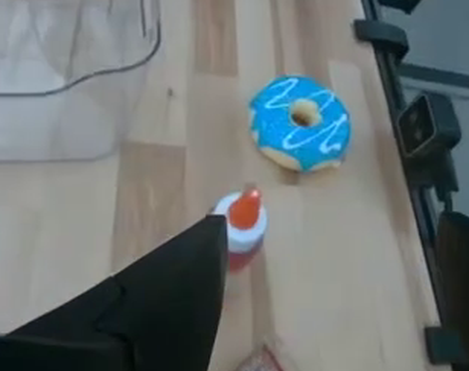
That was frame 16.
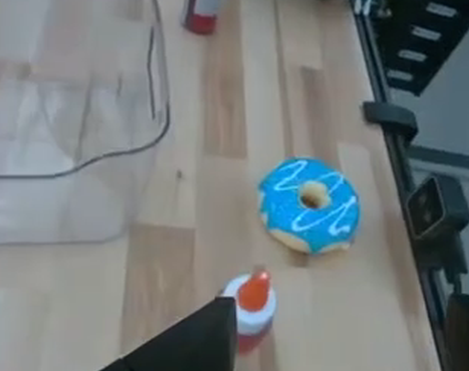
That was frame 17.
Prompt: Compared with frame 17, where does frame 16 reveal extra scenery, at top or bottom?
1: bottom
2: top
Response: 1: bottom

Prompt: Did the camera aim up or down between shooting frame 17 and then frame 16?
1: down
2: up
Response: 1: down

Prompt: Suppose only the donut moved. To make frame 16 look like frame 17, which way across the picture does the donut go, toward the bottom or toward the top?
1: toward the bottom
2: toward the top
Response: 1: toward the bottom

